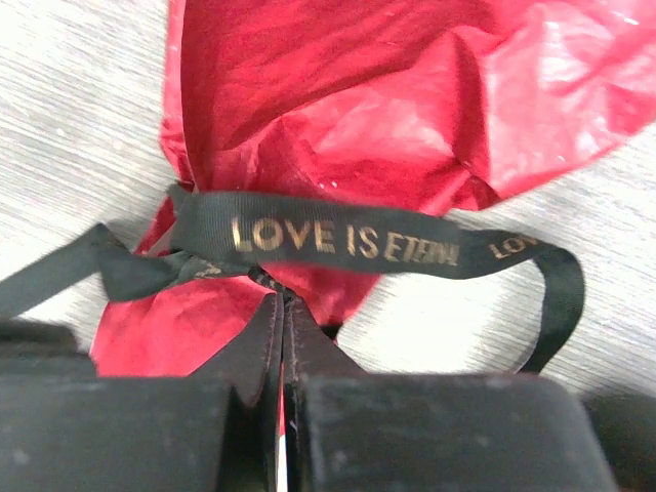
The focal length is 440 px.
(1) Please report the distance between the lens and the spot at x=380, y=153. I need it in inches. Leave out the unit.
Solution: 6.8
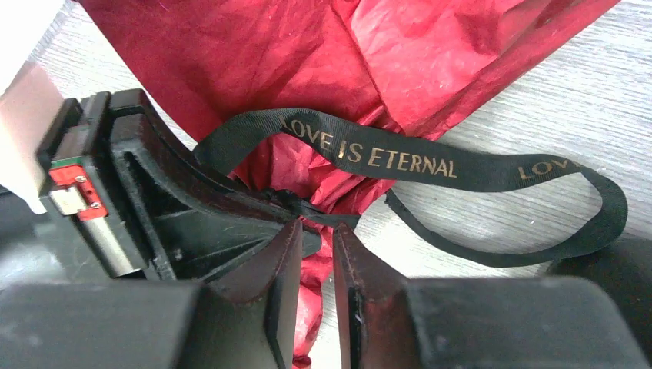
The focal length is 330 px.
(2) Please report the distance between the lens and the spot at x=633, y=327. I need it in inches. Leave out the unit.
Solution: 5.4
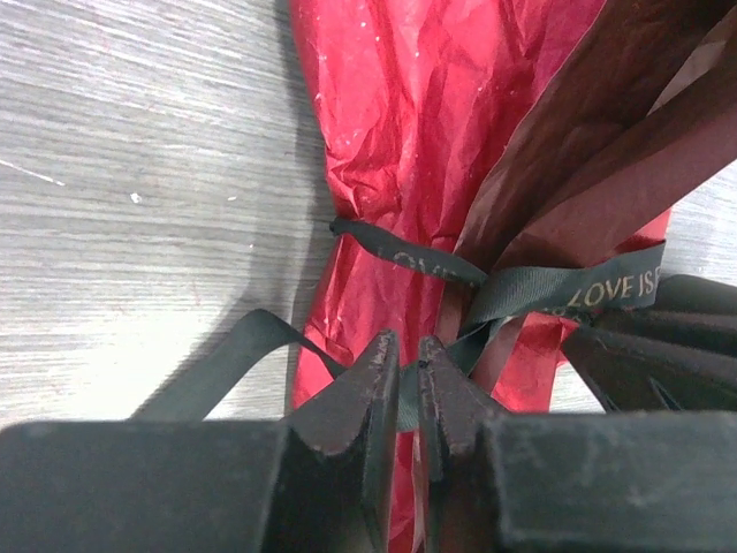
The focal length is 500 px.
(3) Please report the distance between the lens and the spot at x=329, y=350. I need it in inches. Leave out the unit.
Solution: 9.5
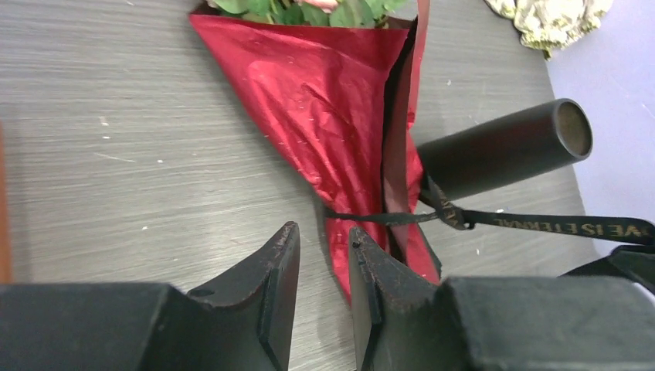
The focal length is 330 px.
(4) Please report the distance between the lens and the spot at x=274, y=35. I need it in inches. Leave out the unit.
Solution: 14.7
